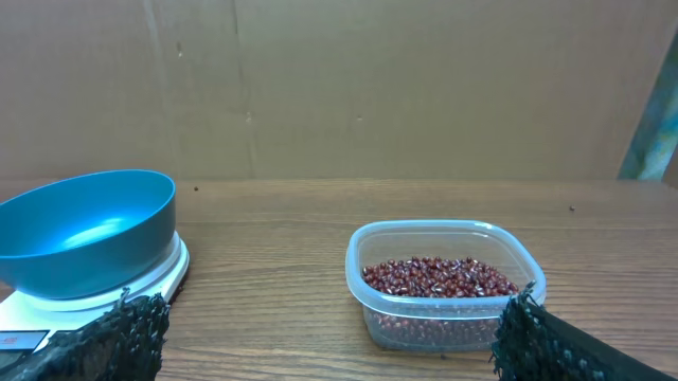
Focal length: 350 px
**After a vertical flip of this frame, where would the scale at (x=34, y=316) appear: left or right?**
left

**Should a person facing the camera turn right to look at the bowl at (x=88, y=227)?**
yes

**To move the bowl at (x=88, y=227) away from the middle of the image, do I slide it right or left?**
left

